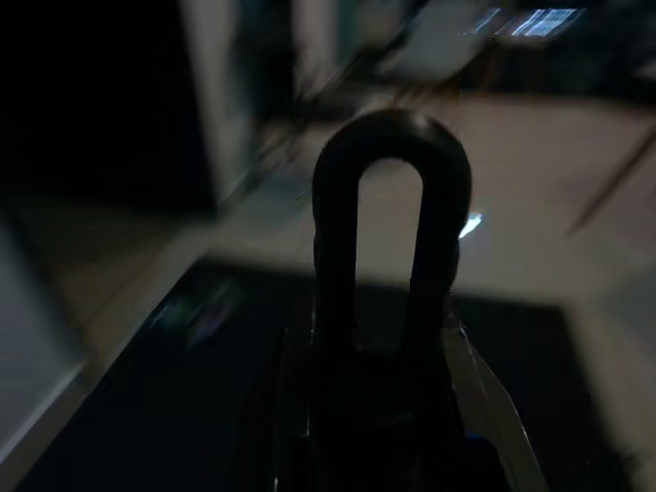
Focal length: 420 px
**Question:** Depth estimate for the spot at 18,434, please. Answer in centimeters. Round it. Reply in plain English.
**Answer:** Along the camera's viewing axis, the spot at 18,434 is 102 centimetres out.

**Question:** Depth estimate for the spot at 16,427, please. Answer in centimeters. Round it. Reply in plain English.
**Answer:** Along the camera's viewing axis, the spot at 16,427 is 102 centimetres out.

